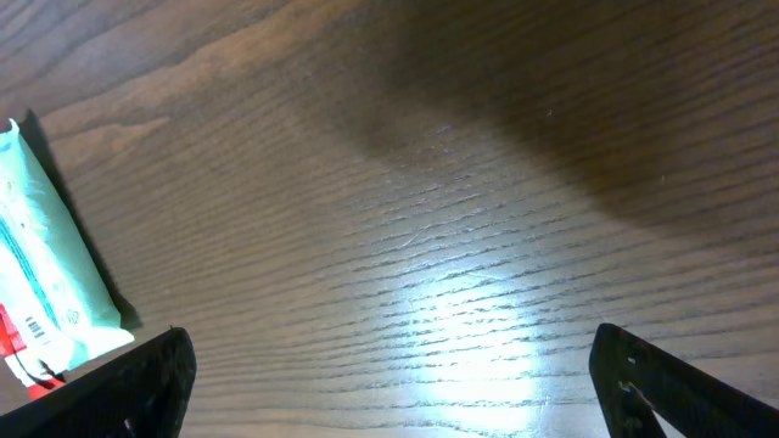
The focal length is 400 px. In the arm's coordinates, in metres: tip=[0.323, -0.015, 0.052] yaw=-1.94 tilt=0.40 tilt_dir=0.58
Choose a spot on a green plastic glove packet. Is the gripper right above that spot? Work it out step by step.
Green plastic glove packet: at (55, 299)
Going straight down, the gripper lands at: (441, 274)
Gap right in the picture ~ -0.208 m
Gap up in the picture ~ -0.034 m
Picture right, in the arm's axes = (cos(yaw), sin(yaw)) = (cos(-1.94), sin(-1.94)) = (-0.361, -0.933)
Picture up, in the arm's axes = (-sin(yaw), cos(yaw)) = (0.933, -0.361)
Move = gap right * picture right + gap up * picture up = -0.208 * (-0.361, -0.933) + (-0.034) * (0.933, -0.361) = (0.043, 0.206) m
Target = tip + move = (0.323, -0.015) + (0.043, 0.206) = (0.366, 0.191) m
Length of the move = sqrt(0.043**2 + 0.206**2) = 0.210 m
Lined up (within 0.02 m)? 0.210 >= 0.02, so no
